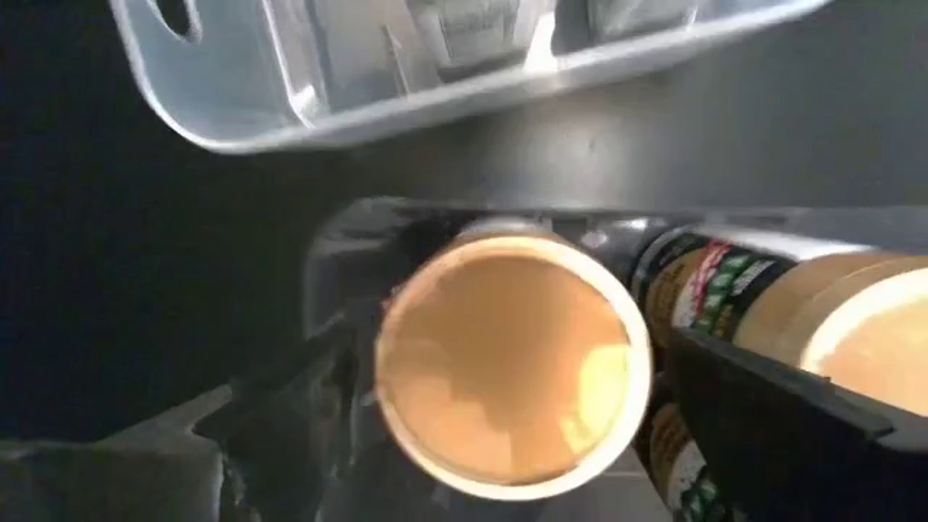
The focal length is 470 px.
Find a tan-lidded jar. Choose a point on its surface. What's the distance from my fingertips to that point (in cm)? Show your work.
Where the fingertips would meet: pixel (514, 343), depth: about 10.9 cm
Tan-lidded jar: pixel (506, 367), depth: about 9.5 cm
Forward = object depth - fingertip depth = 9.5 - 10.9 = -1.4 cm
Right of the fingertips: about -0.3 cm
Down from the fingertips: about 0.3 cm
Total distance = sqrt(forward^2 + right^2 + down^2) = sqrt((-1.4)^2 + (-0.3)^2 + 0.3^2) = 1.5 cm
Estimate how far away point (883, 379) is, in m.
0.091
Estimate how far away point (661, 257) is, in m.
0.180
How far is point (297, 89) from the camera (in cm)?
20.0
